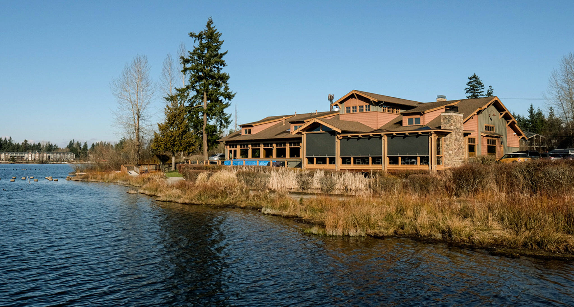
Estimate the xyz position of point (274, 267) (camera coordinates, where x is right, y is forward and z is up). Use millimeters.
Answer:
(-348, 11367, -3261)

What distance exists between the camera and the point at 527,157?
33.8 meters

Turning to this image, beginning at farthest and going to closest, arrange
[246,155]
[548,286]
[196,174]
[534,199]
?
[246,155], [196,174], [534,199], [548,286]

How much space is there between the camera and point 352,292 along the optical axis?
9.34m

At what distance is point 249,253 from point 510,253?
26.6ft

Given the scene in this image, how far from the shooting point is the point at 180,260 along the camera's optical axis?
40.7 feet

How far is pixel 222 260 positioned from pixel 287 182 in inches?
536

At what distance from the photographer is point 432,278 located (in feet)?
33.5

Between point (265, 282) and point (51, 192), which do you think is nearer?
point (265, 282)

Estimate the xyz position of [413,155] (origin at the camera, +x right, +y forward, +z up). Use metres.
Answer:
(10.13, 31.88, -0.15)

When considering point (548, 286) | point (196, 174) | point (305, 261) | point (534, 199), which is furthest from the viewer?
point (196, 174)

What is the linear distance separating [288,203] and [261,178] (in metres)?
6.84

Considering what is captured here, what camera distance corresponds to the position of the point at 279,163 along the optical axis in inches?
1638

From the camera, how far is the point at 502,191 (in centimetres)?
1800

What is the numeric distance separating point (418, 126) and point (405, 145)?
15.4 ft

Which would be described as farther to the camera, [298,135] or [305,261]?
[298,135]

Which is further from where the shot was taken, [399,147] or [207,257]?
[399,147]

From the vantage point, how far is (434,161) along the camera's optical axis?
3072cm

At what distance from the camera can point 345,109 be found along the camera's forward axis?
41.8 metres

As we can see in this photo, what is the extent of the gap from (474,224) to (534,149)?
54.0 m

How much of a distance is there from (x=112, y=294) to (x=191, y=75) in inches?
1713

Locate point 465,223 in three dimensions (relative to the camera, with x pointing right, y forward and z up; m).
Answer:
(6.26, 14.00, -2.48)

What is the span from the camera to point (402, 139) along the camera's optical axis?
107 feet
